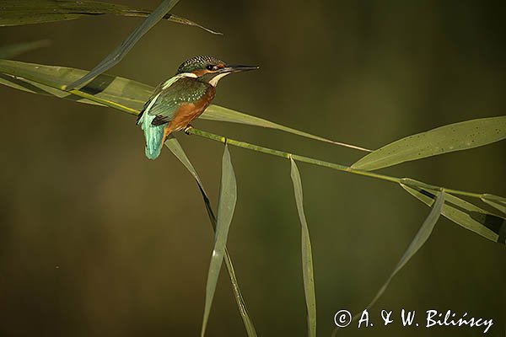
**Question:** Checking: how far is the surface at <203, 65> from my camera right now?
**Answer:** It's about 95.4 centimetres away.

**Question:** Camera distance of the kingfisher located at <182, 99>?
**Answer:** It's 88.3 centimetres away.

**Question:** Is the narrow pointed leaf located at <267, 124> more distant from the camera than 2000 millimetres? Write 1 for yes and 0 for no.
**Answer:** 0

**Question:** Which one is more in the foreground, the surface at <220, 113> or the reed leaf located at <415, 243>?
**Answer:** That's the reed leaf located at <415, 243>.

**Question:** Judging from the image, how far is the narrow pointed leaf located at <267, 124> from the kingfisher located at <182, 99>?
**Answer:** Looks like 13.2 centimetres.

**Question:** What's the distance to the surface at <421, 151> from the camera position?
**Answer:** Close to 97.3 centimetres.

